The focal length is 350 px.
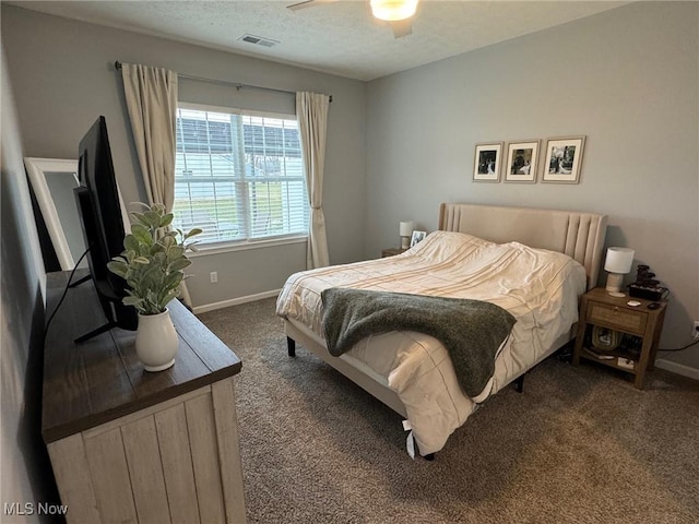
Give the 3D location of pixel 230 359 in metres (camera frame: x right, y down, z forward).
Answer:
(-0.38, 0.31, 1.12)

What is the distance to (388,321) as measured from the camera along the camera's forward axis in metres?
1.89

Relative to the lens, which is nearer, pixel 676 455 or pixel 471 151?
pixel 676 455

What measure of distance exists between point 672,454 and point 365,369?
1696mm

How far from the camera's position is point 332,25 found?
2949 millimetres

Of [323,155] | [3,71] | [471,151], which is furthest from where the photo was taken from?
[323,155]

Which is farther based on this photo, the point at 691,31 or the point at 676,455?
the point at 691,31

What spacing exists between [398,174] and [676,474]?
3.67 m

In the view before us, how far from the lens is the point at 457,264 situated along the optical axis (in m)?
3.21

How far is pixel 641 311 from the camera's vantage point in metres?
2.35

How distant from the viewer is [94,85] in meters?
2.96

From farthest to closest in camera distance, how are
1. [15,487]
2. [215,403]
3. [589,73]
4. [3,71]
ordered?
[589,73]
[3,71]
[215,403]
[15,487]

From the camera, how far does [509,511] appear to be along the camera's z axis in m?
1.57

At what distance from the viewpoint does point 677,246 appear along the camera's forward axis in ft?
8.36

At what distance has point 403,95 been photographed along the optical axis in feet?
14.0

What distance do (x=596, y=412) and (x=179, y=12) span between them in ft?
13.4

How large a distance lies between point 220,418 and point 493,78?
12.2 ft

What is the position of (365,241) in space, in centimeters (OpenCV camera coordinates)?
(23, -30, 517)

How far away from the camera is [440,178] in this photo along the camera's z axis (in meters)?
4.04

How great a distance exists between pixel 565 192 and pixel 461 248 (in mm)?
988

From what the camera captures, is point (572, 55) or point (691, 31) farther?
point (572, 55)

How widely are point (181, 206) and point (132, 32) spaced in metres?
1.55

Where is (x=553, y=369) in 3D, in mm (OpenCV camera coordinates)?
(1579, 834, 2723)
